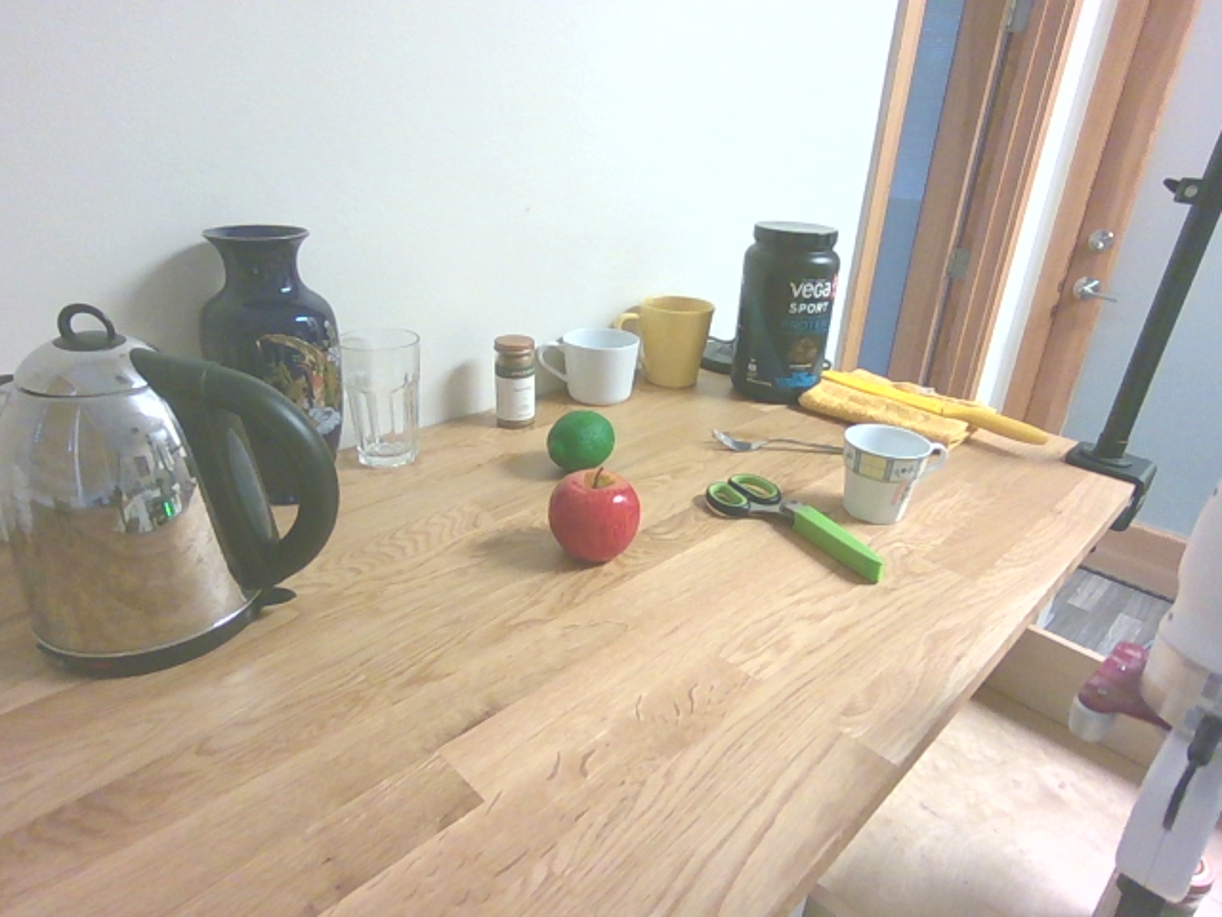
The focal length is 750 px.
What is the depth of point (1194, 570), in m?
0.449
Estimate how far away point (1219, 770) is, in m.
0.436
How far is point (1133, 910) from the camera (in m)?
0.492
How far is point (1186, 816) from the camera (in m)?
0.420
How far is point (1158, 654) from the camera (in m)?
0.477
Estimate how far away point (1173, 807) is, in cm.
41.6
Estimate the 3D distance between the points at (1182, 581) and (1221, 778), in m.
0.112
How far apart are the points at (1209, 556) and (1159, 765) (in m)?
0.126
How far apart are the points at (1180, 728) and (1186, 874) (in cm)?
8.2
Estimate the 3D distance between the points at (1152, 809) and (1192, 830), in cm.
1.9
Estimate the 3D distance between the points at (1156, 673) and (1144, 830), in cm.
9.7
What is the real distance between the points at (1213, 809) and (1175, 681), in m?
0.075
